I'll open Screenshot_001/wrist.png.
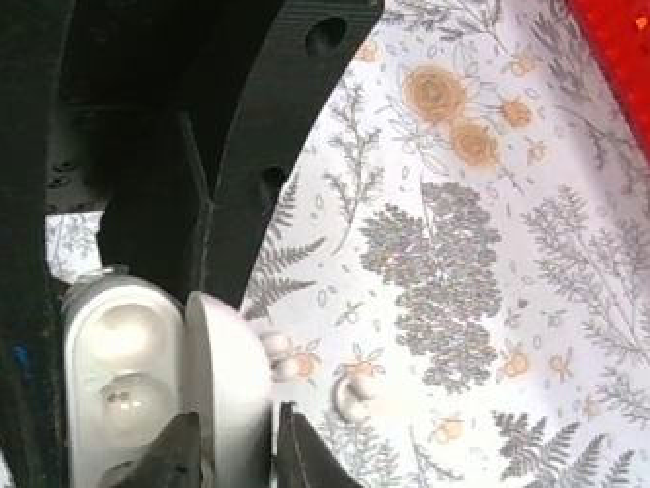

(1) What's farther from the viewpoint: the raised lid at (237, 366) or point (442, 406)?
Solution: point (442, 406)
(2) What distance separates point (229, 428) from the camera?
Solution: approximately 5.1 inches
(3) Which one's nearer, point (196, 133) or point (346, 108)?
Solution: point (196, 133)
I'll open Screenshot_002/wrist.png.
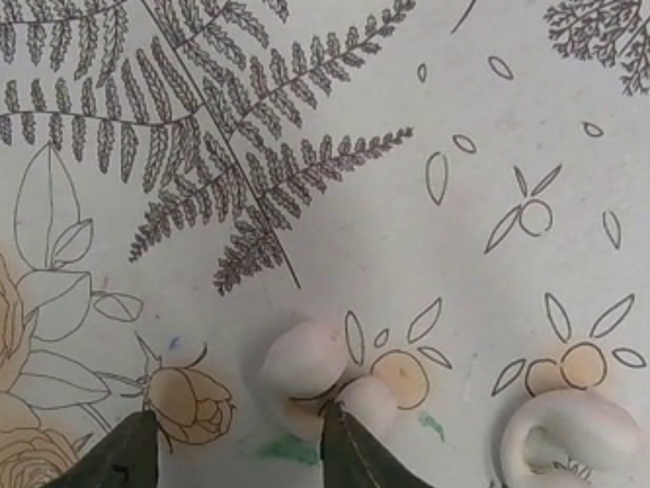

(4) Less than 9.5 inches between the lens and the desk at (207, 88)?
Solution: yes
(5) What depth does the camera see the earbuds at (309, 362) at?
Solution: approximately 6.1 inches
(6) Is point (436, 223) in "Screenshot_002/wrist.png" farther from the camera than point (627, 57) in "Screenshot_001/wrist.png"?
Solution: no
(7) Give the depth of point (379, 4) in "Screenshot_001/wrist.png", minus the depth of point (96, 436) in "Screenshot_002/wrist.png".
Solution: -0.8 inches
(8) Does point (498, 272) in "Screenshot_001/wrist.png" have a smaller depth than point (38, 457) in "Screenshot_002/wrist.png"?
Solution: no
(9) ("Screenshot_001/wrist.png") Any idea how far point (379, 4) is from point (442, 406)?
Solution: approximately 13.5 inches
